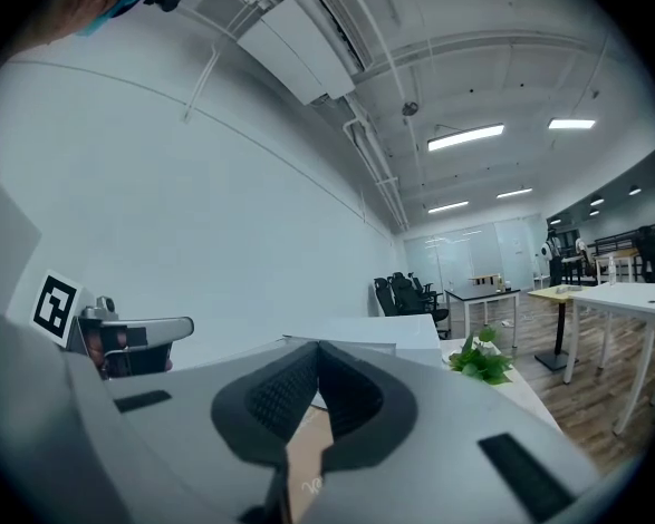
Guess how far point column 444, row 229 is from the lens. 4.87 m
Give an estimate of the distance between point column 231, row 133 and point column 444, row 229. 6.01 m
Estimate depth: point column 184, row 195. 0.56 m
